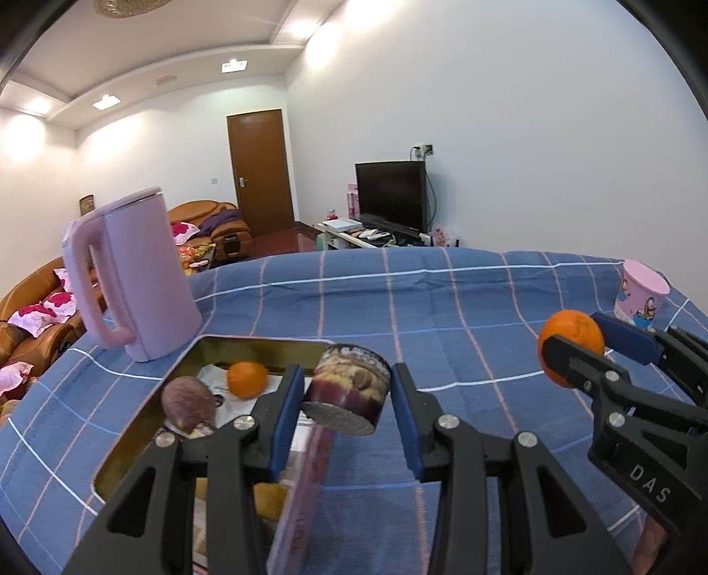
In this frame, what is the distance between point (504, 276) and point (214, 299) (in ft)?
1.413

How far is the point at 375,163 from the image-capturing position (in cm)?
169.7

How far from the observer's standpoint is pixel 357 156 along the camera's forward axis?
2164mm

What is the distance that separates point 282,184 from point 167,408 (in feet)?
14.129

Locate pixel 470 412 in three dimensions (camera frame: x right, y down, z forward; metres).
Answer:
(0.104, 0.093, 0.197)

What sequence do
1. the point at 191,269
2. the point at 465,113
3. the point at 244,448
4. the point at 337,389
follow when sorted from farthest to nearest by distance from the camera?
1. the point at 191,269
2. the point at 465,113
3. the point at 337,389
4. the point at 244,448

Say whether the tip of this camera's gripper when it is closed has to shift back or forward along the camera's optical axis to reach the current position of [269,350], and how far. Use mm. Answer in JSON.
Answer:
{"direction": "forward", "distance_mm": 113}

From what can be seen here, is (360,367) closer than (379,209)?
Yes

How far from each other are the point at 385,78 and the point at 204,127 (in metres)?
2.967

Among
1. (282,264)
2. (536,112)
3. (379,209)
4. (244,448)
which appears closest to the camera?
(244,448)

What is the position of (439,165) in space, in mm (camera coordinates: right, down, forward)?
(553, -816, 1392)

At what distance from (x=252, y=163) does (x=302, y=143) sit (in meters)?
0.892

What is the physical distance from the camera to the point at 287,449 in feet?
0.257

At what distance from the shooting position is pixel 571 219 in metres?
0.788

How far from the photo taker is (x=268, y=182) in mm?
3793

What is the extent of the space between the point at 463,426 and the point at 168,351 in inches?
14.17

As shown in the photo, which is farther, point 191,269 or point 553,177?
point 191,269

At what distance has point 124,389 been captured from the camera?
0.773 feet

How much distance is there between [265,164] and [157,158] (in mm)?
1723

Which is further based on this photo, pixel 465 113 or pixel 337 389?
pixel 465 113

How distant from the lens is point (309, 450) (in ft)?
0.466

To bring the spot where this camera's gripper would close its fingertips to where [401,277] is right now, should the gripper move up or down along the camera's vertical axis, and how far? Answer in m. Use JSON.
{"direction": "up", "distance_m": 0.068}

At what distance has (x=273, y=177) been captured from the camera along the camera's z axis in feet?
12.448

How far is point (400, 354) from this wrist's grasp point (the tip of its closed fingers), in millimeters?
155

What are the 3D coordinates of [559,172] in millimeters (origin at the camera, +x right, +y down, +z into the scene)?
(882, -539, 763)

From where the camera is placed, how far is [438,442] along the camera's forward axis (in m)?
0.072

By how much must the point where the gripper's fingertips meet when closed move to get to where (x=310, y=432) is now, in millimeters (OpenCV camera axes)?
(-21, 43, 18)
